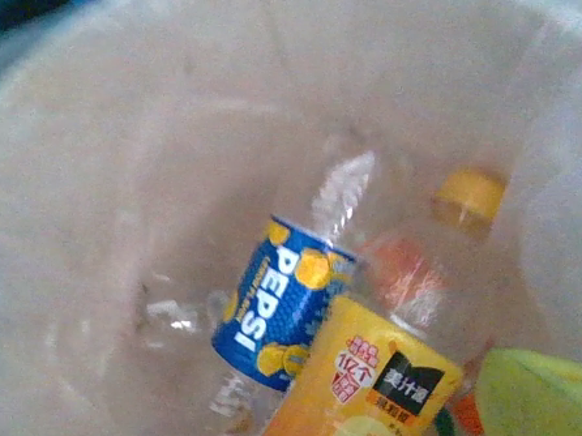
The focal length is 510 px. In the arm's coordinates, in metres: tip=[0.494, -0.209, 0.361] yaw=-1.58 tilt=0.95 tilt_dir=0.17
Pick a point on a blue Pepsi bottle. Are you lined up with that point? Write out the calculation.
Blue Pepsi bottle: pixel (277, 303)
Where the gripper would land if lowered vertically: (308, 408)
Offset right in the picture ≈ -0.013 m
Offset up in the picture ≈ 0.049 m
Picture right, in the arm's axes = (cos(yaw), sin(yaw)) = (cos(-1.58), sin(-1.58)) = (-0.009, -1.000)
Picture up, in the arm's axes = (-sin(yaw), cos(yaw)) = (1.000, -0.009)
Move = offset right * picture right + offset up * picture up = -0.013 * (-0.009, -1.000) + 0.049 * (1.000, -0.009) = (0.049, 0.013) m
Target = tip + move = (0.494, -0.209) + (0.049, 0.013) = (0.543, -0.196) m
Length of the move = sqrt(0.049^2 + 0.013^2) = 0.051 m
Lined up (within 0.02 m)? 0.051 >= 0.02, so no
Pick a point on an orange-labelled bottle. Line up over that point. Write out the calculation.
Orange-labelled bottle: pixel (363, 407)
Where the gripper would land if lowered vertically: (308, 408)
Offset right in the picture ≈ 0.023 m
Offset up in the picture ≈ 0.000 m
Picture right, in the arm's axes = (cos(yaw), sin(yaw)) = (cos(-1.58), sin(-1.58)) = (-0.009, -1.000)
Picture up, in the arm's axes = (-sin(yaw), cos(yaw)) = (1.000, -0.009)
Move = offset right * picture right + offset up * picture up = 0.023 * (-0.009, -1.000) + 0.000 * (1.000, -0.009) = (0.000, -0.023) m
Target = tip + move = (0.494, -0.209) + (0.000, -0.023) = (0.494, -0.232) m
Length of the move = sqrt(0.000^2 + (-0.023)^2) = 0.023 m
Lined up to begin with (within 0.02 m)? 0.023 >= 0.02, so no
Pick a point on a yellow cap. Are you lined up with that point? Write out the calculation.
Yellow cap: pixel (473, 189)
Where the gripper would land if lowered vertically: (308, 408)
Offset right in the picture ≈ 0.079 m
Offset up in the picture ≈ 0.087 m
Picture right, in the arm's axes = (cos(yaw), sin(yaw)) = (cos(-1.58), sin(-1.58)) = (-0.009, -1.000)
Picture up, in the arm's axes = (-sin(yaw), cos(yaw)) = (1.000, -0.009)
Move = offset right * picture right + offset up * picture up = 0.079 * (-0.009, -1.000) + 0.087 * (1.000, -0.009) = (0.086, -0.080) m
Target = tip + move = (0.494, -0.209) + (0.086, -0.080) = (0.580, -0.289) m
Length of the move = sqrt(0.086^2 + (-0.080)^2) = 0.117 m
Lined up (within 0.02 m)? 0.117 >= 0.02, so no
